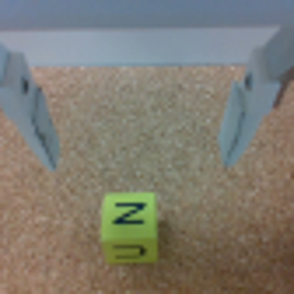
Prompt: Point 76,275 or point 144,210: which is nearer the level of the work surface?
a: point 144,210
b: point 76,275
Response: b

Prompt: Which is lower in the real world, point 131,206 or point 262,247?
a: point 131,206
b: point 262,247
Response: b

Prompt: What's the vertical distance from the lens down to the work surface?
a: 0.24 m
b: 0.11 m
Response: a

